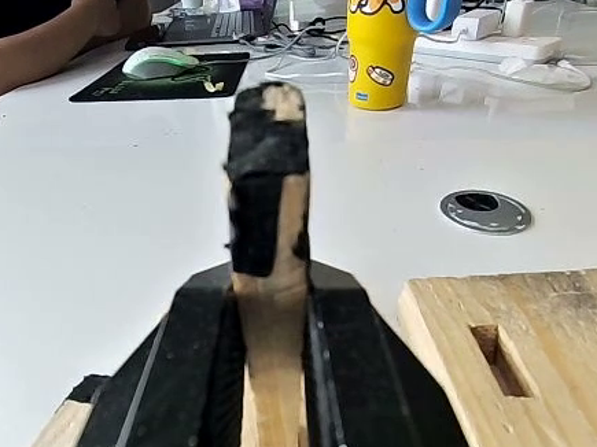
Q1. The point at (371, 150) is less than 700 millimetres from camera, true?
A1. Yes.

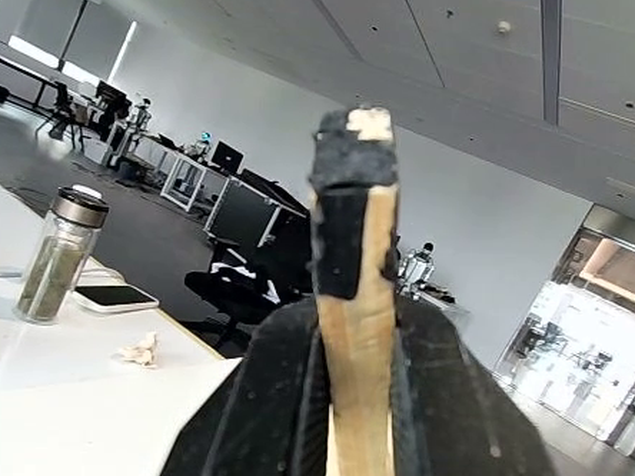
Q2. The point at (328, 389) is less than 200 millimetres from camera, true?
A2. Yes.

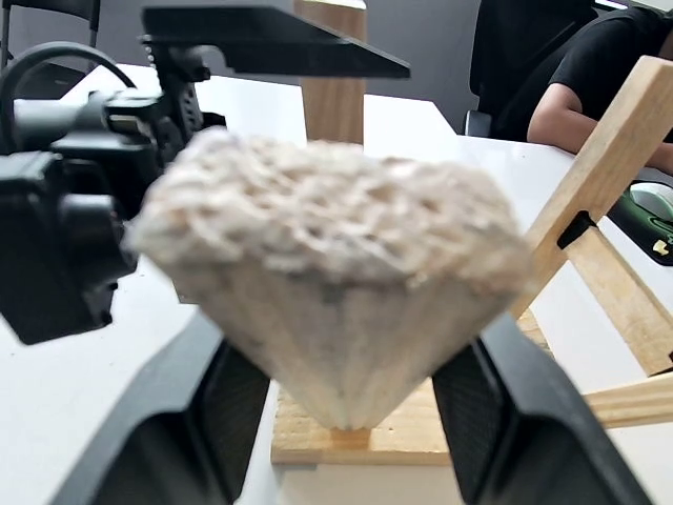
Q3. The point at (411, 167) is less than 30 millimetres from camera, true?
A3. No.

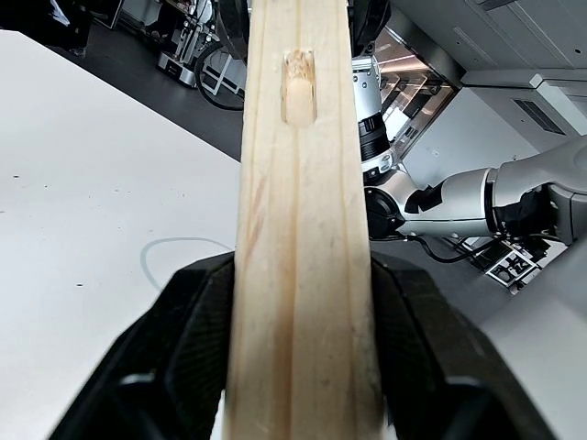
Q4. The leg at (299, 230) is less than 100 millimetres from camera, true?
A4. Yes.

